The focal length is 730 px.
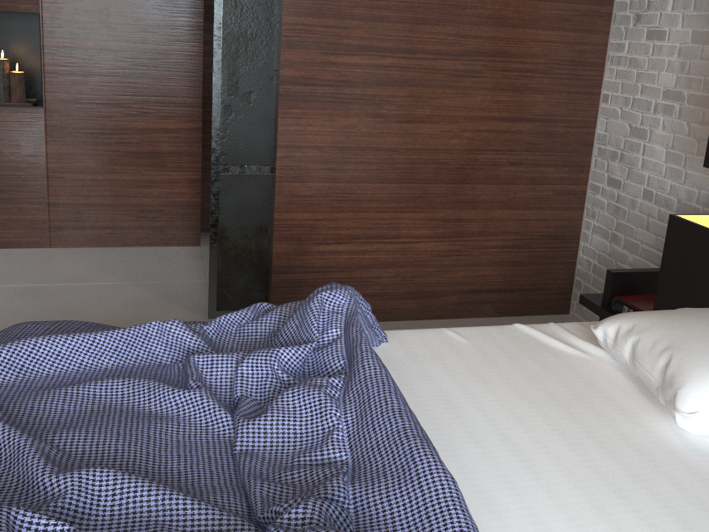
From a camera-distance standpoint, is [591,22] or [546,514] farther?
[591,22]

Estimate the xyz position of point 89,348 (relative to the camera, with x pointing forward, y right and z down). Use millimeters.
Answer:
(1737, -623, 194)

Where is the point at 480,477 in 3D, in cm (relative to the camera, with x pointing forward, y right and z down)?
(157, 26, 44)

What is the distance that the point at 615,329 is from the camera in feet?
6.91

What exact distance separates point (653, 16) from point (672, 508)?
2216 mm

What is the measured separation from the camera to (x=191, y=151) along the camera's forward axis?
4189 mm

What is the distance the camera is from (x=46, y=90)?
3884mm

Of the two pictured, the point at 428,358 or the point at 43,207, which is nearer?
the point at 428,358

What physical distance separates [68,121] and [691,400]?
3427 mm

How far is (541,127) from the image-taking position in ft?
11.0

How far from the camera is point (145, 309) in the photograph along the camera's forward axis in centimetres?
341

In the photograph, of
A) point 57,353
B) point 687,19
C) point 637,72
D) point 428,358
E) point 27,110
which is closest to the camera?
point 57,353

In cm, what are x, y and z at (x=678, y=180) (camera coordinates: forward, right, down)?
(291, 129, -34)

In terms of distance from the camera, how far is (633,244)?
320cm

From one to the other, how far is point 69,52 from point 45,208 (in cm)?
88

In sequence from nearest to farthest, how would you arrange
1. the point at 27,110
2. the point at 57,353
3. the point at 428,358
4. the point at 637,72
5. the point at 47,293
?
the point at 57,353, the point at 428,358, the point at 637,72, the point at 47,293, the point at 27,110

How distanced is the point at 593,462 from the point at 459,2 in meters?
2.11

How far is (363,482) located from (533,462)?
0.49 m

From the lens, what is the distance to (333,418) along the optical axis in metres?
1.48

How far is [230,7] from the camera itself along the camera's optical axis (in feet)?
9.61

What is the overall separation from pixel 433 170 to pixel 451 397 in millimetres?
1597

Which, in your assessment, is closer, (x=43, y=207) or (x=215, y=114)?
(x=215, y=114)

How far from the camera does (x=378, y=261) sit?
3359mm
